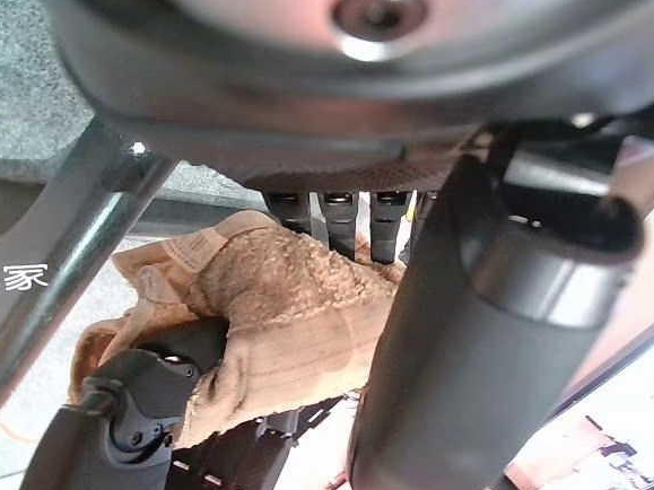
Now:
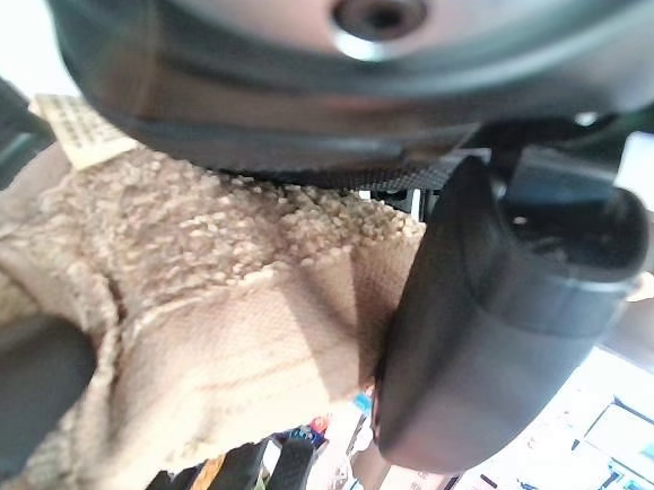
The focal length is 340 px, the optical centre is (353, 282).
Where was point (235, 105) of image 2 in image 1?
on the gripper
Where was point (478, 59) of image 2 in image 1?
on the gripper
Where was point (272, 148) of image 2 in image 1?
on the gripper
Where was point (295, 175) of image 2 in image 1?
on the gripper
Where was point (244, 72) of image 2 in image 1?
on the gripper
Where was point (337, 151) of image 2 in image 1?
on the gripper
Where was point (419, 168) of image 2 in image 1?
on the gripper
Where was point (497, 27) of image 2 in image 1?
on the gripper
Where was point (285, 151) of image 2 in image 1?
on the gripper
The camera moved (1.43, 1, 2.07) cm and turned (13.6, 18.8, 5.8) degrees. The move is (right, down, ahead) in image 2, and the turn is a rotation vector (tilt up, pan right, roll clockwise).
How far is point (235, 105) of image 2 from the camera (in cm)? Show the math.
Same point in image 1: it moves with the camera, so can't triangulate
Depth by eye ≈ 5.2 cm
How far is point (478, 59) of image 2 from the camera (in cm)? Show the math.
Same point in image 1: it moves with the camera, so can't triangulate
Depth by eye ≈ 4.4 cm
